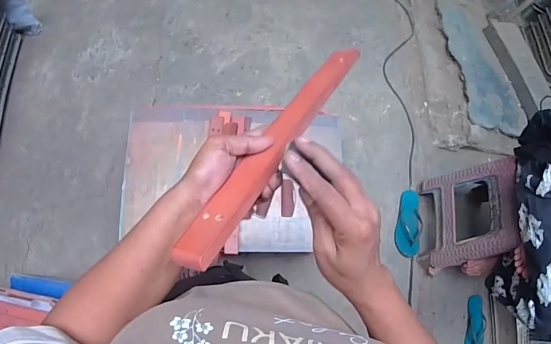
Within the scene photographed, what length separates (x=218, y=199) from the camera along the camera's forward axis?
12.37 inches

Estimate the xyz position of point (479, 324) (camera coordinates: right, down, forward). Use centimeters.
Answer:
(85.0, 61.7, 129.4)

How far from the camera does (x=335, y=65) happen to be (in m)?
0.465

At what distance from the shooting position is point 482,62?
1.586 metres

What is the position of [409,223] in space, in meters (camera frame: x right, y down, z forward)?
(0.510, 0.190, 1.356)

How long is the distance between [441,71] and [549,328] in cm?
121.5

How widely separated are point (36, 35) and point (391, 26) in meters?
1.632

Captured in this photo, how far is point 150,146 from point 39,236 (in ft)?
2.114

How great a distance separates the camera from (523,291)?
821 mm

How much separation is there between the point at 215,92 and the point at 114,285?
1.162 m

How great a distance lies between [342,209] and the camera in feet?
0.958

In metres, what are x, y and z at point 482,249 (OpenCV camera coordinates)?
(0.668, 0.238, 1.058)

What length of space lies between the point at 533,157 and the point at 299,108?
787 mm

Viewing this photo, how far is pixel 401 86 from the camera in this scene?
1.535m

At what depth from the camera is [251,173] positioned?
32.9 cm

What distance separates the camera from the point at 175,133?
0.977 metres

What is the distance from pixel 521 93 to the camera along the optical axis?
150.9cm
